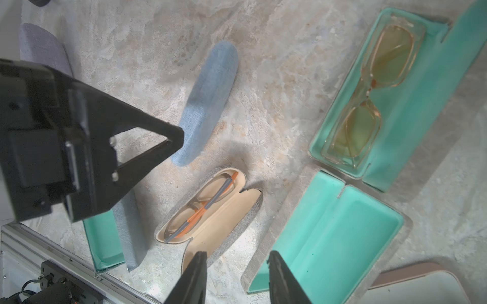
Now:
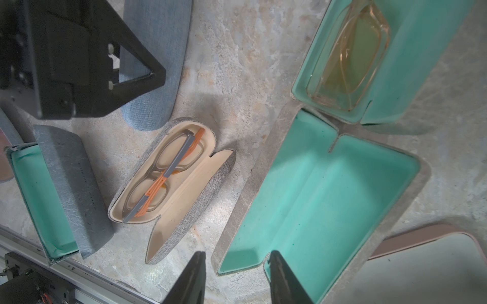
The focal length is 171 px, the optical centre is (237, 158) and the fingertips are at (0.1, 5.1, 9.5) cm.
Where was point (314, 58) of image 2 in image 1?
[326, 128]
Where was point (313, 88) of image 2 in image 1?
[326, 150]
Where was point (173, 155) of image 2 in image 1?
[212, 191]
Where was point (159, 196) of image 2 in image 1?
[195, 223]
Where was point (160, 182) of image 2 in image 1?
[201, 212]
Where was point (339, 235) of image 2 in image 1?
[346, 266]
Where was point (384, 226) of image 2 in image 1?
[380, 262]
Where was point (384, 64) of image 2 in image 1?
[378, 139]
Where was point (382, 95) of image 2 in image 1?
[377, 161]
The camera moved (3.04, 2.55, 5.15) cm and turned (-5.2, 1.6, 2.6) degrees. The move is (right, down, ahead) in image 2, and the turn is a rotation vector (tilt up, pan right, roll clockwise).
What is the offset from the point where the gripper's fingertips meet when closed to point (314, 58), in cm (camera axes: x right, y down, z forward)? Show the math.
Match in image 1: (326, 128)
Lens distortion: small
Corrected for the turn = (326, 128) rotated by (5.2, -1.6, -2.6) degrees = (320, 108)
Parallax in y = 108 − 58 = 50 px
Pixels from centre = 108 − 158 = -50 px
Depth = (focal length × move down − pixels from centre × move ahead) ÷ parallax = (171 × 2.55 − (-50) × 5.15) ÷ 50 = (436.05 − (-257.5)) ÷ 50 = 693.55 ÷ 50 = 13.9 cm
Right of the camera ≈ 6.3 cm
Down from the camera ≈ -7.6 cm
Offset = (right, down, depth) − fingertips = (6.3, -7.6, 13.9) − (0.1, 5.1, 9.5) = (6.2, -12.7, 4.4) cm
Between the fingers? no
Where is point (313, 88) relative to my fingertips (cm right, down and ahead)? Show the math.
Match in image 1: (326, 150)
Lens distortion: small, but non-square pixels can throw off triangulation
Depth by eye ≈ 15.2 cm
Right of the camera ≈ 6.8 cm
Down from the camera ≈ -5.8 cm
Offset = (right, down, depth) − fingertips = (6.8, -5.8, 15.2) − (0.1, 5.1, 9.5) = (6.7, -10.9, 5.7) cm
Between the fingers? no
